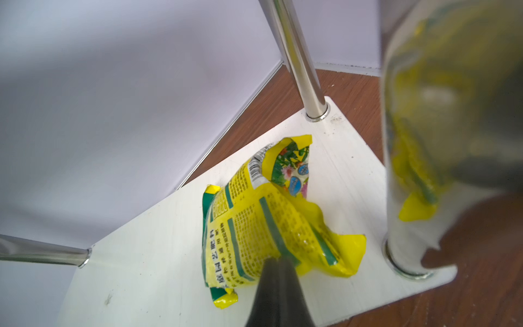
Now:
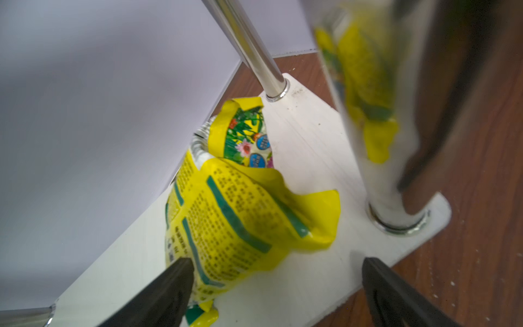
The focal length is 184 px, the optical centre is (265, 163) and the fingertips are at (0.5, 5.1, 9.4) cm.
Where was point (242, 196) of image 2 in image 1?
[288, 220]
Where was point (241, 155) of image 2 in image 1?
[284, 177]
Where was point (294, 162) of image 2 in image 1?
[324, 185]
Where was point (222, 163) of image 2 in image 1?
[274, 189]
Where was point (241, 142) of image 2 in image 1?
[286, 166]
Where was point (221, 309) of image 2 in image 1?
[240, 295]
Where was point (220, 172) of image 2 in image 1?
[272, 197]
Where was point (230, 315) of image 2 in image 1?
[248, 302]
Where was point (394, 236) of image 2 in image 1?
[402, 277]
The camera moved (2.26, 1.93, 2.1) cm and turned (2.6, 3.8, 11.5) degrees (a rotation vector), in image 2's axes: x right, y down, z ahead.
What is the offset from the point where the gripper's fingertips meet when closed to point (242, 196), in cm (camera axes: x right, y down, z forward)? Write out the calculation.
Same point in image 1: (288, 220)
Lens distortion: small
With the camera's turn undone = (288, 220) rotated by (-2.6, -3.8, -11.5) degrees = (288, 224)
Shift in x = 288 − 242 = 46 px
Pixels from centre = 288 − 265 = 23 px
Depth = (focal length × move right − pixels from centre × move ahead) ÷ shift = (184 × 2.26 − 23 × 2.1) ÷ 46 = (415.84 − 48.3) ÷ 46 = 367.54 ÷ 46 = 8.0 cm
Right of the camera = (x − centre x) × depth ÷ focal length = (242 − 265) × 8.0 ÷ 184 = -1.0 cm
Down from the camera = (y − centre y) × depth ÷ focal length = (196 − 163) × 8.0 ÷ 184 = 1.4 cm
Offset = (right, down, depth) − fingertips = (-1.0, 1.4, 8.0) − (0.5, 5.1, 9.4) = (-1.5, -3.7, -1.4) cm
Between the fingers? no
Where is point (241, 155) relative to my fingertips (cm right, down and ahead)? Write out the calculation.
Same point in image 1: (284, 177)
Lens distortion: small
With the camera's turn undone = (284, 177) rotated by (-2.6, -3.8, -11.5) degrees = (275, 182)
Shift in x = 275 − 241 = 34 px
Pixels from centre = 275 − 265 = 10 px
Depth = (focal length × move right − pixels from centre × move ahead) ÷ shift = (184 × 2.26 − 10 × 2.1) ÷ 34 = (415.84 − 21) ÷ 34 = 394.84 ÷ 34 = 11.6 cm
Right of the camera = (x − centre x) × depth ÷ focal length = (241 − 265) × 11.6 ÷ 184 = -1.5 cm
Down from the camera = (y − centre y) × depth ÷ focal length = (155 − 163) × 11.6 ÷ 184 = -0.5 cm
Offset = (right, down, depth) − fingertips = (-1.5, -0.5, 11.6) − (0.5, 5.1, 9.4) = (-2.0, -5.6, 2.2) cm
Between the fingers? no
